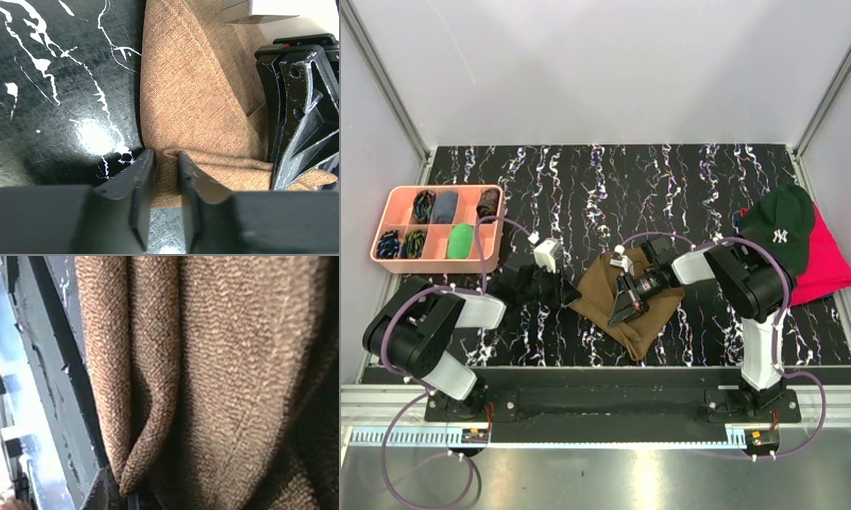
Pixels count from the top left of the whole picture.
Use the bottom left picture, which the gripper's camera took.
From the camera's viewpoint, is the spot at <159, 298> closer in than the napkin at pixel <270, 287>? nope
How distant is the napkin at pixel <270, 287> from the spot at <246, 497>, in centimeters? approx. 4.4 centimeters
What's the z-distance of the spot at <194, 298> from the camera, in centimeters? approx. 11.1 centimeters
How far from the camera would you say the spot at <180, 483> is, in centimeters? approx. 13.5 centimeters
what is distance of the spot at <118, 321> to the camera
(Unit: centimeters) approx. 11.8 centimeters
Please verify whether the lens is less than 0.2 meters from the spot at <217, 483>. yep
